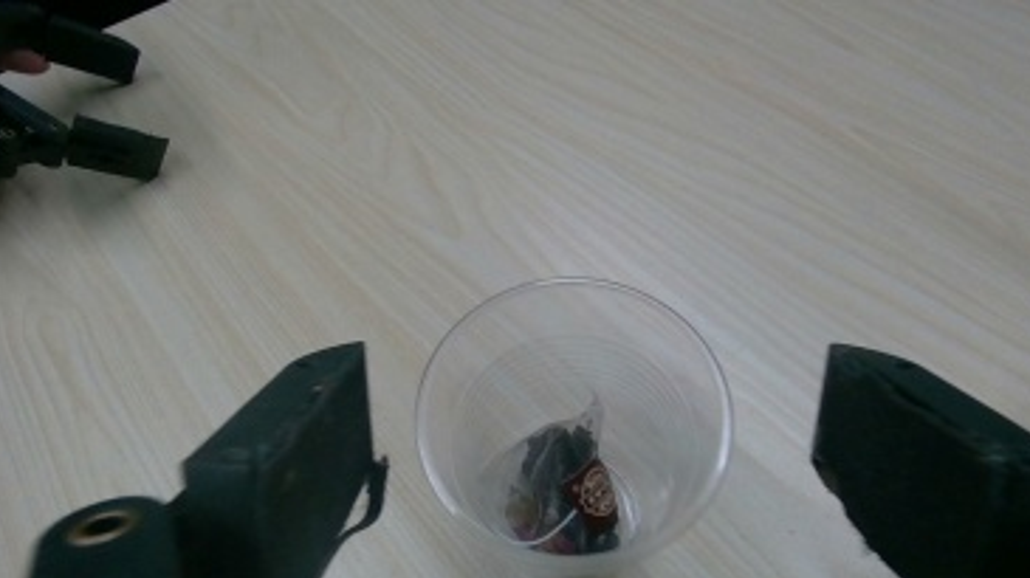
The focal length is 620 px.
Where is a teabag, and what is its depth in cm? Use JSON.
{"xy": [562, 503], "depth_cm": 19.0}
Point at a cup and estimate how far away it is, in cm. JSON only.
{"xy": [571, 356], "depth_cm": 17.4}
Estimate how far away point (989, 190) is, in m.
0.29
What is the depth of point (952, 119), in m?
0.31
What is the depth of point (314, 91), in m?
0.35
